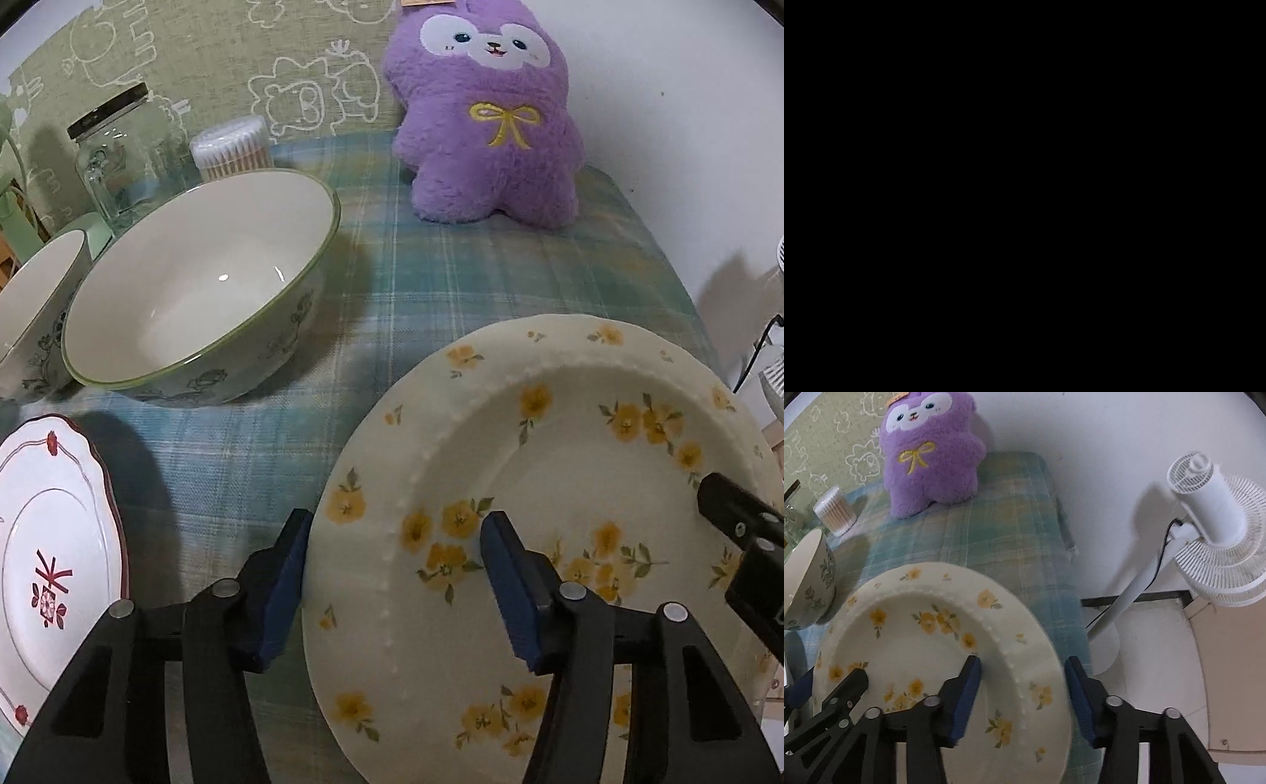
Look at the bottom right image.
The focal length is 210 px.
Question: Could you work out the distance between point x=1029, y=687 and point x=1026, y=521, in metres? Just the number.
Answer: 0.160

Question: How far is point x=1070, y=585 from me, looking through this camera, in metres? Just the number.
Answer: 0.166

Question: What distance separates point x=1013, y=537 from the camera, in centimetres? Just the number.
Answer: 19.3

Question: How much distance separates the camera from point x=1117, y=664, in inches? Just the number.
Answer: 31.7

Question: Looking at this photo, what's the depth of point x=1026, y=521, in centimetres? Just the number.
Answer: 20.4

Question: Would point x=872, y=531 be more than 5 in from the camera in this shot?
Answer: yes

